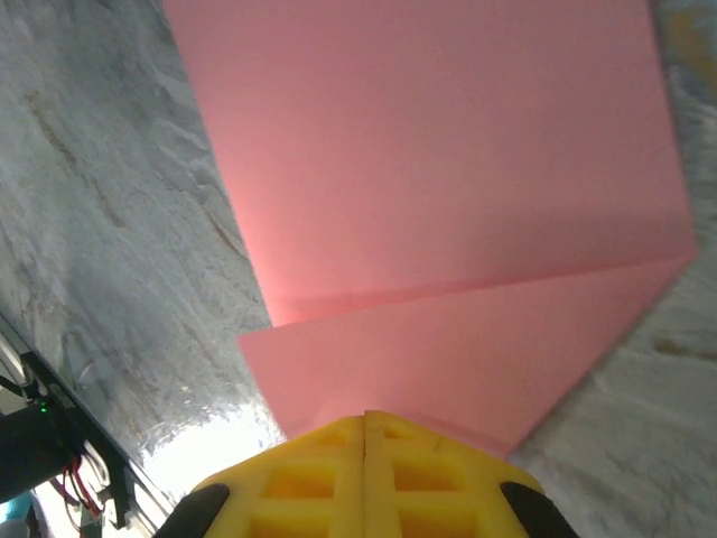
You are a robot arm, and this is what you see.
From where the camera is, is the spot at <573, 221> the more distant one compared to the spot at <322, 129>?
No
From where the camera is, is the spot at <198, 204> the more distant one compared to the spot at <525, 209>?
Yes
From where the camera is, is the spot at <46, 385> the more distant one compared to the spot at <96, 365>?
Yes
